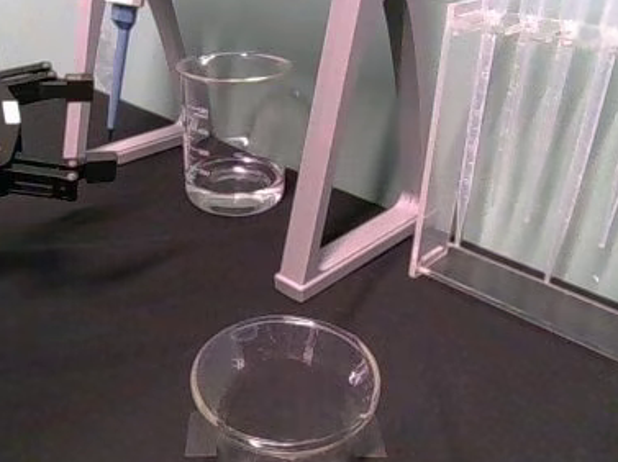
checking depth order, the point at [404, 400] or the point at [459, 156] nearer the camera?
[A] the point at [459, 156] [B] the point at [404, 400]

[B]

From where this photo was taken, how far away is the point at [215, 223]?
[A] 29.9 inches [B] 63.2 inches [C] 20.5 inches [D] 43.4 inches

[C]

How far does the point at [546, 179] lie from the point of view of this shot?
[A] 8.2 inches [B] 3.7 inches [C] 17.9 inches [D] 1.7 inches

[C]

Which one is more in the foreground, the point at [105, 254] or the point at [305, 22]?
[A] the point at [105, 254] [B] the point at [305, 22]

[A]

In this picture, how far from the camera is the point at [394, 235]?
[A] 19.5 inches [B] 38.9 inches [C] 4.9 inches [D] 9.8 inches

[A]

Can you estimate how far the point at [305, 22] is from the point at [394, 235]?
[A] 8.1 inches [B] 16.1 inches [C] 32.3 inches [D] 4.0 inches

[A]

